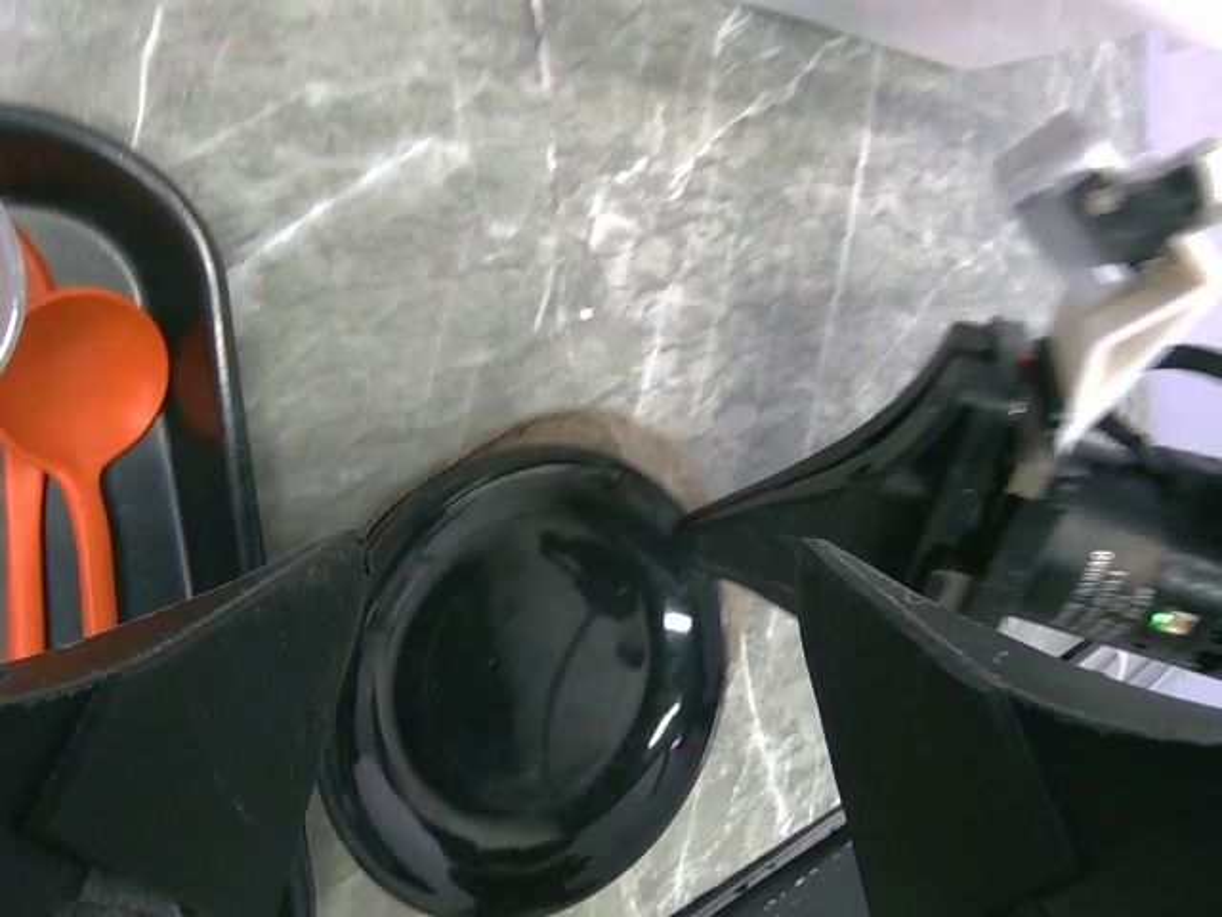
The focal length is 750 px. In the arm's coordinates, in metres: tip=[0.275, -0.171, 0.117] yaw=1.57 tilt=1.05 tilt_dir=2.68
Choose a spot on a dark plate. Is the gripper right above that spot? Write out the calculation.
Dark plate: at (531, 692)
Spot straight below the gripper: (407, 524)
Offset right in the picture ≈ 0.047 m
Offset up in the picture ≈ -0.058 m
Picture right, in the arm's axes = (cos(yaw), sin(yaw)) = (cos(1.57), sin(1.57)) = (0.001, 1.000)
Picture up, in the arm's axes = (-sin(yaw), cos(yaw)) = (-1.000, 0.001)
Move = offset right × picture right + offset up × picture up = 0.047 × (0.001, 1.000) + (-0.058) × (-1.000, 0.001) = (0.058, 0.047) m
Target = tip + move = (0.275, -0.171) + (0.058, 0.047) = (0.333, -0.124) m
Length of the move = √(0.058² + 0.047²) = 0.075 m
Lined up (within 0.02 m)? 0.075 ≥ 0.02, so no
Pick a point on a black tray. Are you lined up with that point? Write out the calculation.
Black tray: at (107, 220)
Spot straight below the gripper: (407, 524)
Offset right in the picture ≈ -0.074 m
Offset up in the picture ≈ 0.077 m
Picture right, in the arm's axes = (cos(yaw), sin(yaw)) = (cos(1.57), sin(1.57)) = (0.001, 1.000)
Picture up, in the arm's axes = (-sin(yaw), cos(yaw)) = (-1.000, 0.001)
Move = offset right × picture right + offset up × picture up = -0.074 × (0.001, 1.000) + 0.077 × (-1.000, 0.001) = (-0.077, -0.074) m
Target = tip + move = (0.275, -0.171) + (-0.077, -0.074) = (0.198, -0.245) m
Length of the move = √((-0.077)² + (-0.074)²) = 0.107 m
Lined up (within 0.02 m)? 0.107 ≥ 0.02, so no
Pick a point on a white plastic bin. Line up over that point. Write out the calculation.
White plastic bin: at (961, 33)
Spot straight below the gripper: (407, 524)
Offset right in the picture ≈ 0.263 m
Offset up in the picture ≈ 0.229 m
Picture right, in the arm's axes = (cos(yaw), sin(yaw)) = (cos(1.57), sin(1.57)) = (0.001, 1.000)
Picture up, in the arm's axes = (-sin(yaw), cos(yaw)) = (-1.000, 0.001)
Move = offset right × picture right + offset up × picture up = 0.263 × (0.001, 1.000) + 0.229 × (-1.000, 0.001) = (-0.229, 0.263) m
Target = tip + move = (0.275, -0.171) + (-0.229, 0.263) = (0.046, 0.092) m
Length of the move = √((-0.229)² + 0.263²) = 0.349 m
Already lined up (within 0.02 m)? 0.349 ≥ 0.02, so no
